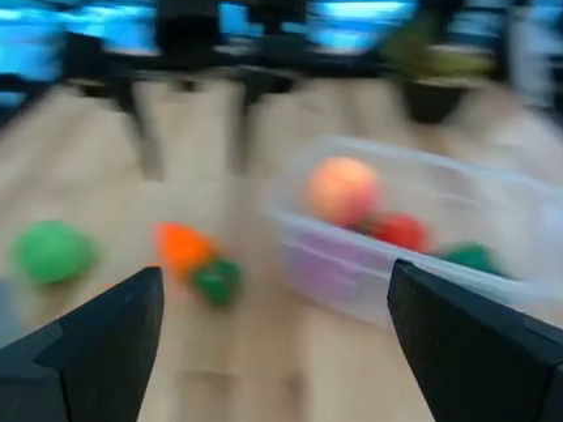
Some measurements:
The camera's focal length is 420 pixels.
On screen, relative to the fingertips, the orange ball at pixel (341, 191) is higher.
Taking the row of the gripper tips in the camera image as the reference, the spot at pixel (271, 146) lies above it.
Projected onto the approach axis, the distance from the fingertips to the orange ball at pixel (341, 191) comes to 7.7 inches.
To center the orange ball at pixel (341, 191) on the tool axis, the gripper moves 2.6 inches to the right and 1.4 inches down.
